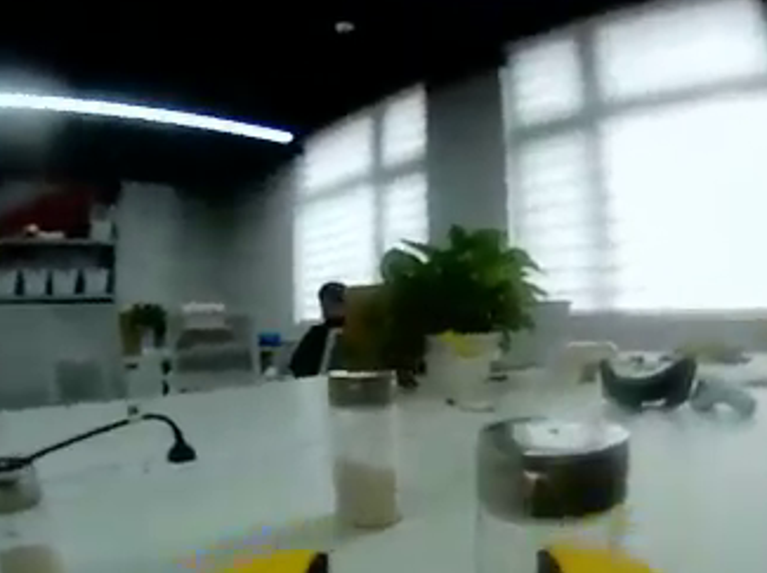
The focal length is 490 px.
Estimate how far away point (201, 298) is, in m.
4.927
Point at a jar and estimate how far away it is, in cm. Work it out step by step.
Position in the image: (362, 394)
Opposite edges: (330, 450), (396, 447)
Span in pixels = sqrt((396 - 330)^2 + (450 - 447)^2) = 66 px
Real span ≈ 5.2 cm
Distance = focal length * real span / span in pixels = 490 * 5.2 / 66 = 38.6 cm
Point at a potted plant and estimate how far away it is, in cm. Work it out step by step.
Position in the image: (461, 293)
Opposite edges: (390, 321), (535, 302)
Span in pixels = sqrt((535 - 390)^2 + (321 - 302)^2) = 146 px
Real span ≈ 32.7 cm
Distance = focal length * real span / span in pixels = 490 * 32.7 / 146 = 109.7 cm
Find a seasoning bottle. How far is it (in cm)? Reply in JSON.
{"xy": [551, 477], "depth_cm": 14.5}
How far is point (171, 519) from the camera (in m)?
0.357
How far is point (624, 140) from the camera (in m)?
2.371
